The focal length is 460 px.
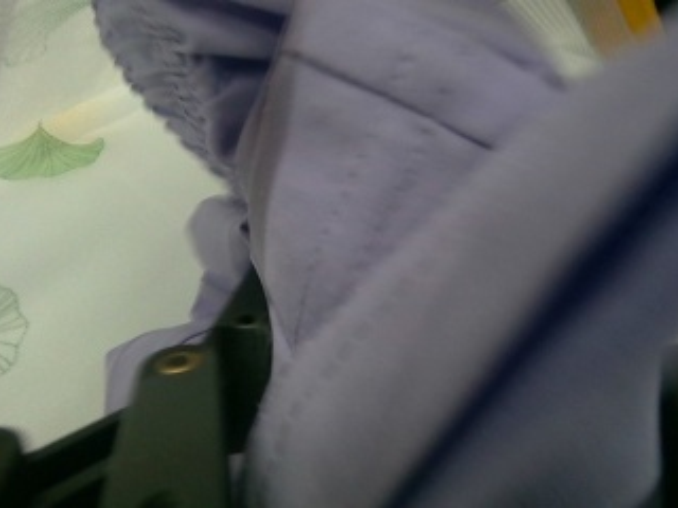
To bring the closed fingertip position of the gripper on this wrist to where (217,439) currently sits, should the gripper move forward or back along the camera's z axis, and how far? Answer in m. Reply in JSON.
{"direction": "back", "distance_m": 0.055}

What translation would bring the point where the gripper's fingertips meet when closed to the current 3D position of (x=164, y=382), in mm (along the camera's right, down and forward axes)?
(-40, 12, -45)

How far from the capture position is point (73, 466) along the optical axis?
6.4 cm

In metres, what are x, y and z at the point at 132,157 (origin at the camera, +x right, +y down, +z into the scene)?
(-0.098, -0.046, 0.220)

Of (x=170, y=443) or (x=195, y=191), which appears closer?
(x=170, y=443)

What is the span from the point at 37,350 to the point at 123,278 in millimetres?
37

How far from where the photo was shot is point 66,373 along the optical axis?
0.511 ft

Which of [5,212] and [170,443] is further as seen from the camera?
[5,212]

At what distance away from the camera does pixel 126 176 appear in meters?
0.21

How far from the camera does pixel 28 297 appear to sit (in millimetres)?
173

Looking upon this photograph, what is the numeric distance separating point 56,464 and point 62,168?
0.19 meters

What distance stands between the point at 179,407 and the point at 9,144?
0.734 ft

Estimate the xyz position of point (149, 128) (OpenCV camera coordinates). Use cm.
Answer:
(-9.5, -6.3, 23.3)

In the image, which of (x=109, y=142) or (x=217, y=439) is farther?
(x=109, y=142)

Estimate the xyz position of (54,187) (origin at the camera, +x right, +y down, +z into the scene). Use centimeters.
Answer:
(-12.6, -3.0, 20.7)

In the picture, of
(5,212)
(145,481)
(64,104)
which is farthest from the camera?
(64,104)

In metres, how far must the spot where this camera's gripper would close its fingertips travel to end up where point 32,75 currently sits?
0.26

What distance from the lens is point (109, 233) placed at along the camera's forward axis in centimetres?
19.2

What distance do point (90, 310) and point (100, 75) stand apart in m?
0.16

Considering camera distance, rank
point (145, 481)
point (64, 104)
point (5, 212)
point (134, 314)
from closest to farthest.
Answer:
1. point (145, 481)
2. point (134, 314)
3. point (5, 212)
4. point (64, 104)

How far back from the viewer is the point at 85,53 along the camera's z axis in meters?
0.27

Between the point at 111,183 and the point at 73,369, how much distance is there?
0.09 meters

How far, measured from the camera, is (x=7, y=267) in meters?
0.18

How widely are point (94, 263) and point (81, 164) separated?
0.06m

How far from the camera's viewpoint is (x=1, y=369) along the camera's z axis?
156mm

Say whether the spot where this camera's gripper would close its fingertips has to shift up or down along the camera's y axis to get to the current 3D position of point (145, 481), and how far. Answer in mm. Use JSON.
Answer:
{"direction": "down", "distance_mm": 19}

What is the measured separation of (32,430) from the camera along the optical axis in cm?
14.4
